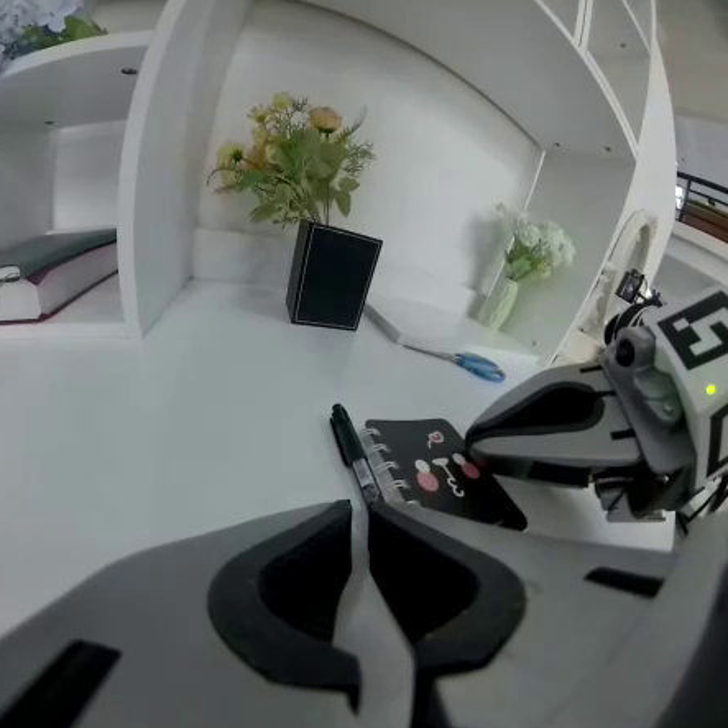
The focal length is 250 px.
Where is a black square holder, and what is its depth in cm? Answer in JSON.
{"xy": [332, 270], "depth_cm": 26.6}
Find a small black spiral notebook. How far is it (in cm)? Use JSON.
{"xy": [419, 462], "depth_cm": 14.6}
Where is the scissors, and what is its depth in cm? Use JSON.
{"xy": [485, 368], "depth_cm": 32.2}
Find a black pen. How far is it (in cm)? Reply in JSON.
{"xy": [350, 447], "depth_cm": 14.0}
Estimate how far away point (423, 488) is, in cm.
12.9
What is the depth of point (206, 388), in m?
0.161
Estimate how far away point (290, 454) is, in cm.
13.9
